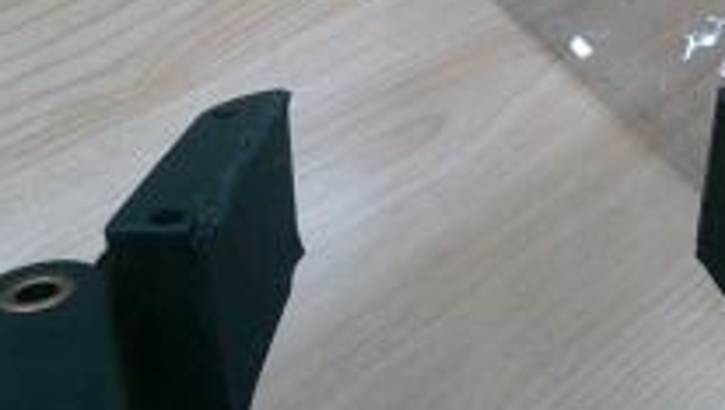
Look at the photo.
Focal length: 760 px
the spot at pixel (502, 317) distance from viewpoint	17.3 centimetres
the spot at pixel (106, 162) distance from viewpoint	19.6 centimetres
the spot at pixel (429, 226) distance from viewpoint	18.6 centimetres
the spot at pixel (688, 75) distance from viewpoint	21.1 centimetres
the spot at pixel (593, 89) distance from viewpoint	20.9 centimetres
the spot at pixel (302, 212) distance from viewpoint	18.8 centimetres
